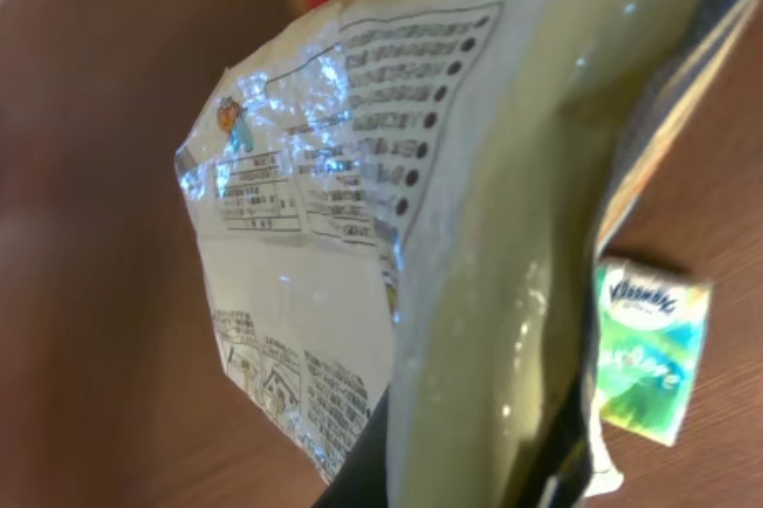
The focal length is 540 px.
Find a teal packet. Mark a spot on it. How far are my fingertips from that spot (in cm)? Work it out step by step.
Where the fingertips would meet: pixel (434, 405), depth: about 9.5 cm
Teal packet: pixel (651, 303), depth: about 26.0 cm
Ahead = object depth - fingertip depth = 26.0 - 9.5 = 16.5 cm
Right of the fingertips: about 10.5 cm
Down from the fingertips: about 1.2 cm
Total distance = sqrt(ahead^2 + right^2 + down^2) = sqrt(16.5^2 + 10.5^2 + 1.2^2) = 19.6 cm
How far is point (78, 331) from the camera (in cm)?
41.1
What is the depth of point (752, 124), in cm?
25.1
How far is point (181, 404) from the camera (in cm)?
37.8
